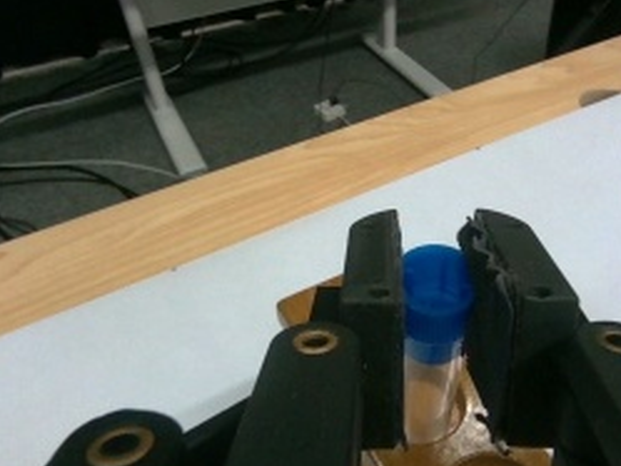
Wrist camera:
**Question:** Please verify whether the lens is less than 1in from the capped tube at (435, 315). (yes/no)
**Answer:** no

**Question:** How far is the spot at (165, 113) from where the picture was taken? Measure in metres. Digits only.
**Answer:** 1.583

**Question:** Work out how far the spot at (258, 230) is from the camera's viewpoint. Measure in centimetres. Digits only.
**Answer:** 33.6

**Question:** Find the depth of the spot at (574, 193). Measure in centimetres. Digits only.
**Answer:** 30.3

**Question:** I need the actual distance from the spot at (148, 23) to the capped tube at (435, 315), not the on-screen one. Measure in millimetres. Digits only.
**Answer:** 1609

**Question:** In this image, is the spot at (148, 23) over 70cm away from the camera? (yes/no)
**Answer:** yes

